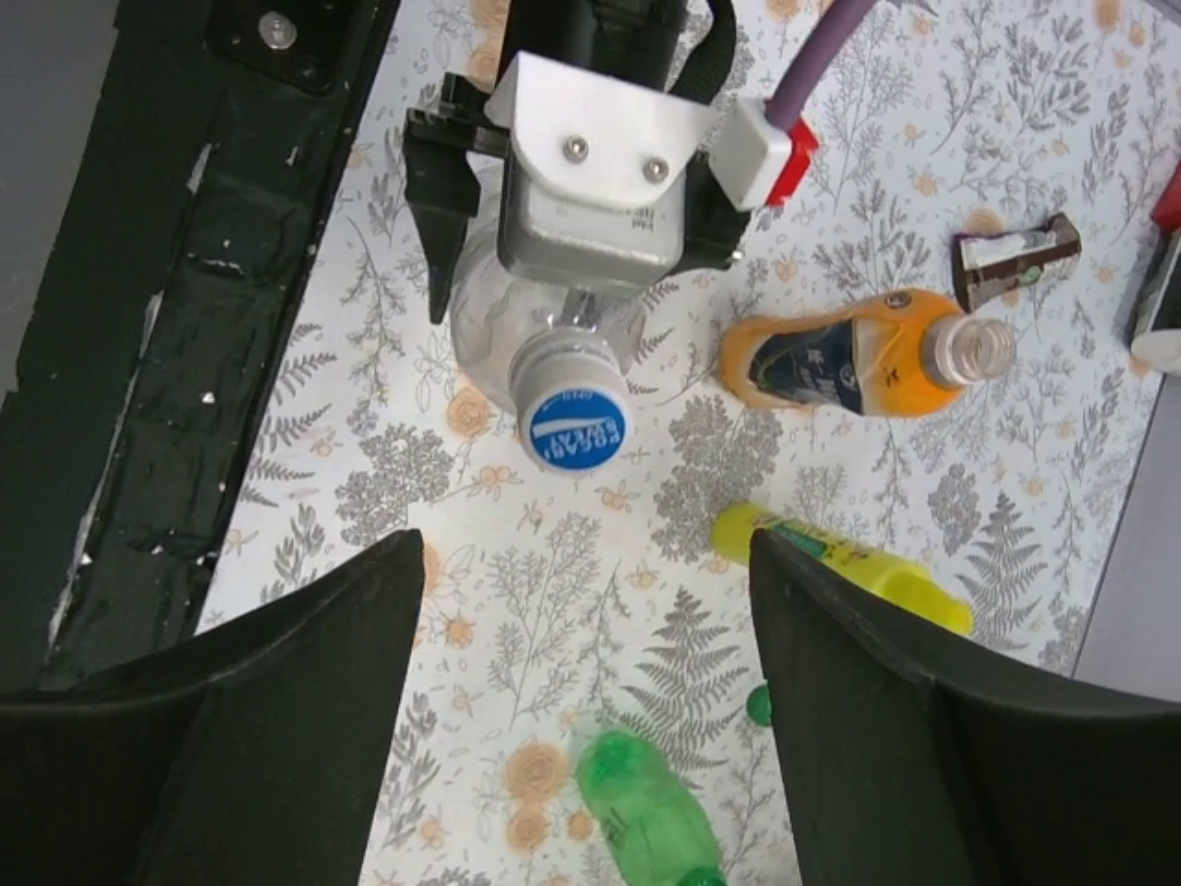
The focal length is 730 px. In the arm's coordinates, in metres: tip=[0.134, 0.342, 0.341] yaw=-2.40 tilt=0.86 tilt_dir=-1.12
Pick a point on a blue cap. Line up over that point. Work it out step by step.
Blue cap: at (572, 421)
Going straight down, the gripper lands at: (425, 451)
Error right in the image ~ 0.008 m
Error up in the image ~ 0.024 m
Image right, in the arm's axes = (cos(yaw), sin(yaw)) = (cos(-2.40), sin(-2.40)) = (-0.737, -0.675)
Image up, in the arm's axes = (-sin(yaw), cos(yaw)) = (0.675, -0.737)
Move = error right * image right + error up * image up = 0.008 * (-0.737, -0.675) + 0.024 * (0.675, -0.737) = (0.010, -0.023) m
New position = tip + move = (0.134, 0.342) + (0.010, -0.023) = (0.144, 0.319) m
Length of the move = sqrt(0.010**2 + (-0.023)**2) = 0.025 m
Already lined up (within 0.02 m)? 0.025 >= 0.02, so no
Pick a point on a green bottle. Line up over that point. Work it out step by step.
Green bottle: at (646, 813)
Going straight down, the gripper lands at: (425, 451)
Error right in the image ~ 0.116 m
Error up in the image ~ -0.209 m
Image right, in the arm's axes = (cos(yaw), sin(yaw)) = (cos(-2.40), sin(-2.40)) = (-0.737, -0.675)
Image up, in the arm's axes = (-sin(yaw), cos(yaw)) = (0.675, -0.737)
Move = error right * image right + error up * image up = 0.116 * (-0.737, -0.675) + (-0.209) * (0.675, -0.737) = (-0.227, 0.076) m
New position = tip + move = (0.134, 0.342) + (-0.227, 0.076) = (-0.093, 0.418) m
Length of the move = sqrt((-0.227)**2 + 0.076**2) = 0.239 m
Already lined up (within 0.02 m)? 0.239 >= 0.02, so no
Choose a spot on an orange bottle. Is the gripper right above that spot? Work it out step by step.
Orange bottle: at (840, 360)
Going straight down, the gripper lands at: (425, 451)
Error right in the image ~ 0.203 m
Error up in the image ~ 0.053 m
Image right, in the arm's axes = (cos(yaw), sin(yaw)) = (cos(-2.40), sin(-2.40)) = (-0.737, -0.675)
Image up, in the arm's axes = (-sin(yaw), cos(yaw)) = (0.675, -0.737)
Move = error right * image right + error up * image up = 0.203 * (-0.737, -0.675) + 0.053 * (0.675, -0.737) = (-0.114, -0.176) m
New position = tip + move = (0.134, 0.342) + (-0.114, -0.176) = (0.020, 0.166) m
Length of the move = sqrt((-0.114)**2 + (-0.176)**2) = 0.210 m
Lined up (within 0.02 m)? 0.210 >= 0.02, so no
